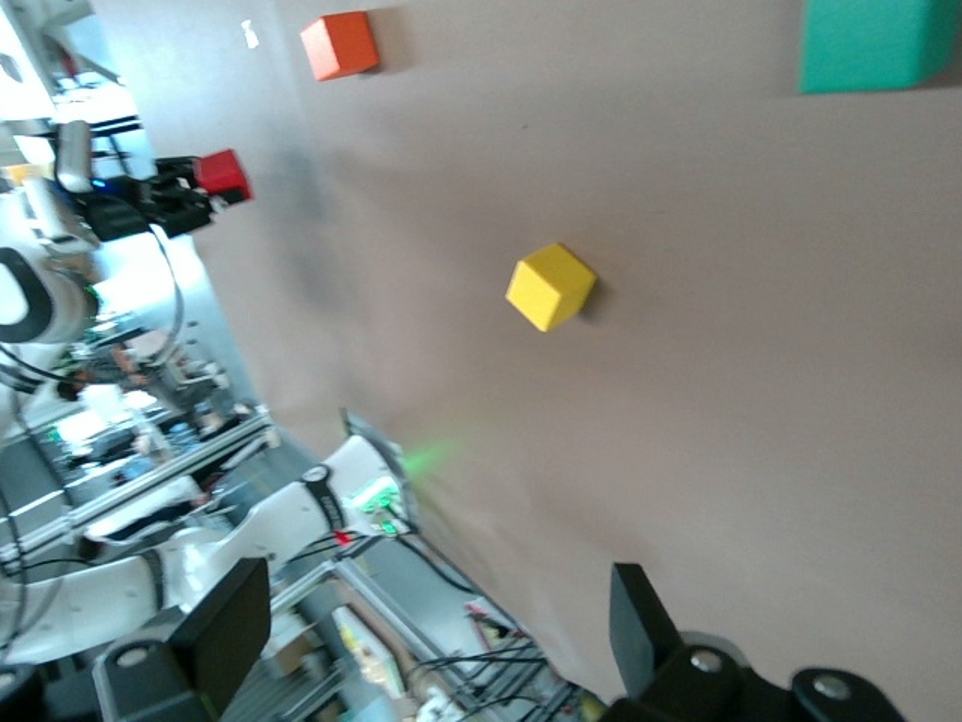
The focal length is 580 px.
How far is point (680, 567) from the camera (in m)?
0.59
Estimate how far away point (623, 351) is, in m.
0.52
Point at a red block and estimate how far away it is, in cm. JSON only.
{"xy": [218, 172], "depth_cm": 73.8}
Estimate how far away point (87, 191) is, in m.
0.66
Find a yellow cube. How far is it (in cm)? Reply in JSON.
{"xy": [549, 289], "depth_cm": 48.5}
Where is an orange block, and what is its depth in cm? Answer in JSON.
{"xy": [338, 41], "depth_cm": 56.1}
